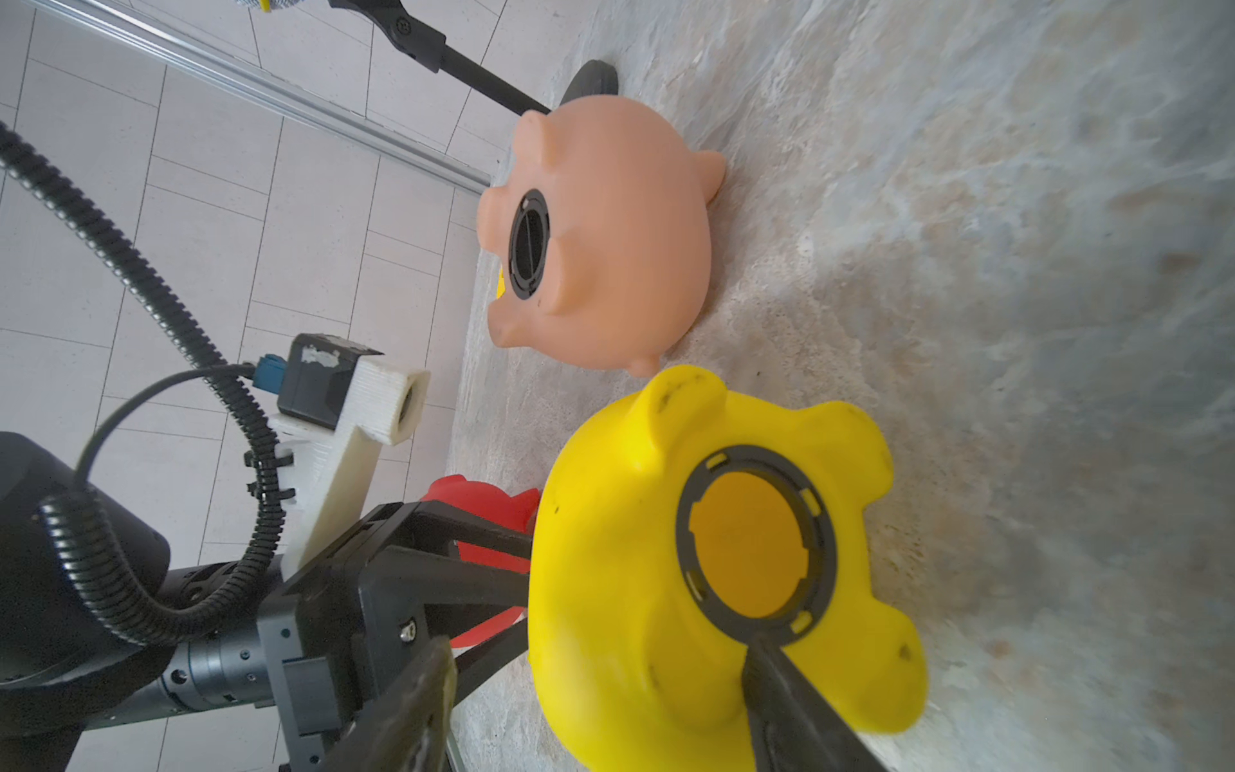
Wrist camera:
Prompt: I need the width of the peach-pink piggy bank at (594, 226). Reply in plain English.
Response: A grasp on the peach-pink piggy bank at (594, 226) requires a jaw opening of about 0.12 m.

